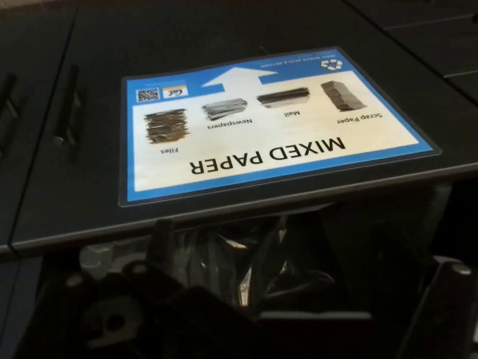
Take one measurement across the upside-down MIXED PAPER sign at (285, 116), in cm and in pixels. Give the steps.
True size ≈ 28.1 cm
Edge pixels: (126, 141), (387, 101)
Apparent size = √((387 - 126)² + (141 - 101)²) = 264 px
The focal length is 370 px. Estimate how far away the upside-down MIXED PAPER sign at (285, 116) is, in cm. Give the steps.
Distance = focal length × true size / apparent size = 370 × 28.1 / 264 = 39.4 cm
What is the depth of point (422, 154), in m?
0.328
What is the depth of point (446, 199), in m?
0.377
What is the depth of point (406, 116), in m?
0.370
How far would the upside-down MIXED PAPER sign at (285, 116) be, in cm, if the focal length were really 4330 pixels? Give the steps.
Distance = focal length × true size / apparent size = 4330 × 28.1 / 264 = 460.9 cm
